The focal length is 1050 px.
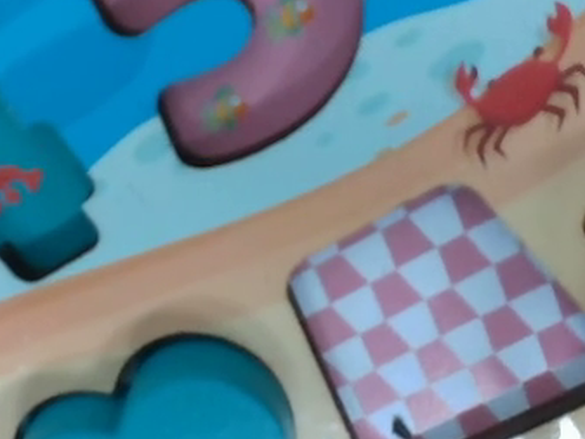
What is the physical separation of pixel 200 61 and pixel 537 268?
46mm

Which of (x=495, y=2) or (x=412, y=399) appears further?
(x=412, y=399)

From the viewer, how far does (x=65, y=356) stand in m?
0.13

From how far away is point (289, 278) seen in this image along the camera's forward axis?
125 millimetres

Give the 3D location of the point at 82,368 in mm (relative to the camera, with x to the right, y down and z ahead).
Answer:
(-26, 18, 129)

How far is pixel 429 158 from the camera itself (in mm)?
118

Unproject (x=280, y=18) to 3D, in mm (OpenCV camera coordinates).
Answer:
(-1, -21, 113)

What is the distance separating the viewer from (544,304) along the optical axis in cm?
12.8

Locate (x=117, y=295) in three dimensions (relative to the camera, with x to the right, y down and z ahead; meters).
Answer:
(-0.021, 0.009, 0.125)

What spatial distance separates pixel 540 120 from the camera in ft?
0.38

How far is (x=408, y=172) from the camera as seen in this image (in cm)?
11.9

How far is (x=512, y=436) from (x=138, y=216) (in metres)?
0.06

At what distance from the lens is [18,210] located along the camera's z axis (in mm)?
123

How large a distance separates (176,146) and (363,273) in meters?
0.03

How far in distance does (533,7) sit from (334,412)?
0.06 m

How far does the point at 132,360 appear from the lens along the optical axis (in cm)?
12.8

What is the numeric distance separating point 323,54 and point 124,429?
50 millimetres

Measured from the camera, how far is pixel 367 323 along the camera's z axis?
0.13m
